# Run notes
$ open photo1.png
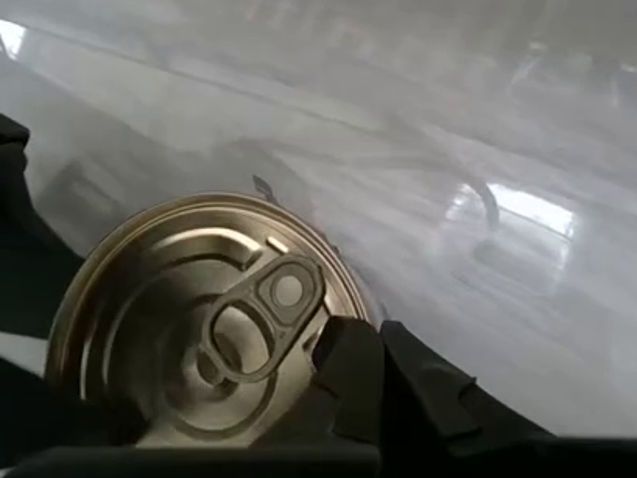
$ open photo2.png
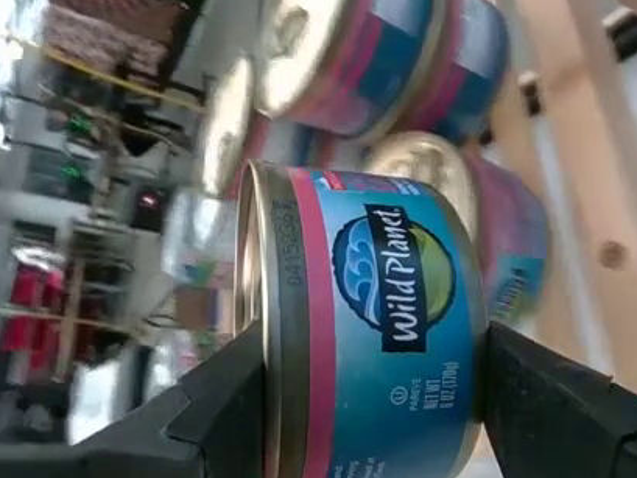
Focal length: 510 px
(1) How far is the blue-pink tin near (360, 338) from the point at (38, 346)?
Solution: ~521.1 centimetres.
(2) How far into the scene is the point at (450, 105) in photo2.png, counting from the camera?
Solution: ~22.1 centimetres.
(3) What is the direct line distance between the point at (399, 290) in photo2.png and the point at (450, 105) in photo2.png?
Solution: ~15.2 centimetres.
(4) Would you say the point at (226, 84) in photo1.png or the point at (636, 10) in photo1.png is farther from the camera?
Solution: The point at (226, 84) in photo1.png.
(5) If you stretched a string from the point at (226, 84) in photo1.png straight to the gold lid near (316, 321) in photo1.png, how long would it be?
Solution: ~8.7 centimetres.
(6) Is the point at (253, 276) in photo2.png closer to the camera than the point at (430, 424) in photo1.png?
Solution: No.
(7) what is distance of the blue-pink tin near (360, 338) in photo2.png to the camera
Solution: ~8.8 centimetres.
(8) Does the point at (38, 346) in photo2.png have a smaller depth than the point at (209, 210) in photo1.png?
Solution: No.
